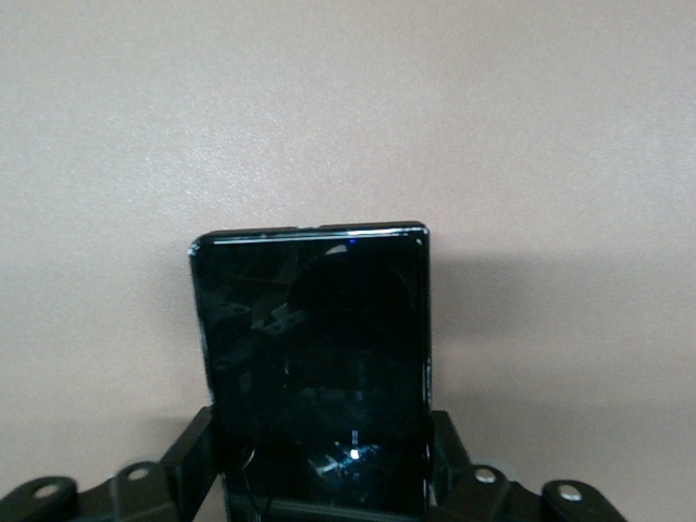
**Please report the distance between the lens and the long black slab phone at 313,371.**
13.6 cm

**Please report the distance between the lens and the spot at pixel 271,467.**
14.2 cm

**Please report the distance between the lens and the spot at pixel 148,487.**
10.4 cm

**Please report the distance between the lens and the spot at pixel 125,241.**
15.2 cm

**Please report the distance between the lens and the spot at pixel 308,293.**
13.1 cm

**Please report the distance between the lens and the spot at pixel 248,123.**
15.0 cm

